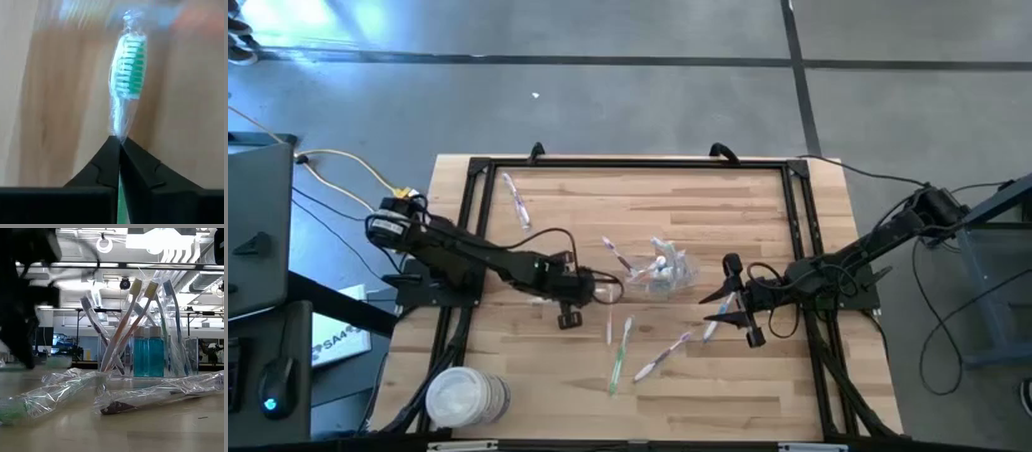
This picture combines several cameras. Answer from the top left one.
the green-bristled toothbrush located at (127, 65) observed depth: 11 centimeters
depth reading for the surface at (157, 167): 7 centimeters
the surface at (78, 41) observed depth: 12 centimeters
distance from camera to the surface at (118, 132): 11 centimeters
